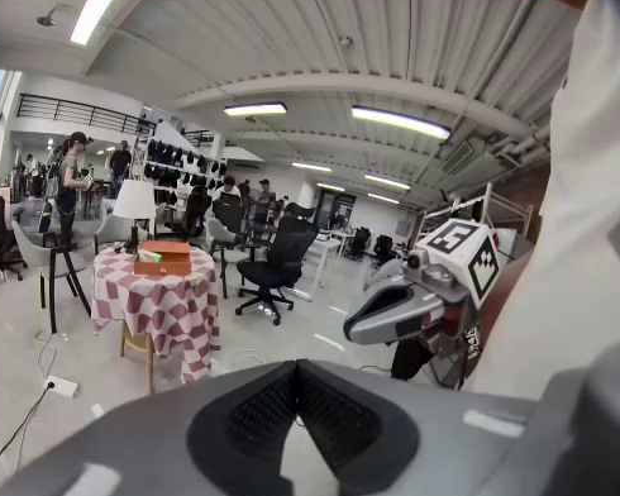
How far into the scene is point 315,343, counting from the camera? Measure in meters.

approx. 1.67 m

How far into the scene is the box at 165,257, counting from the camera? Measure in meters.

approx. 0.75 m

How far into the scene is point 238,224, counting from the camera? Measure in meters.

approx. 2.80 m

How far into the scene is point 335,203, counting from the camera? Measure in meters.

approx. 5.08 m

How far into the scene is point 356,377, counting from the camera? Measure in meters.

approx. 0.08 m

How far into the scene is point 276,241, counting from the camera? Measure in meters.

approx. 2.10 m

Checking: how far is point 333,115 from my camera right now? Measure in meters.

approx. 3.09 m

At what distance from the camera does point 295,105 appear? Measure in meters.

approx. 2.97 m

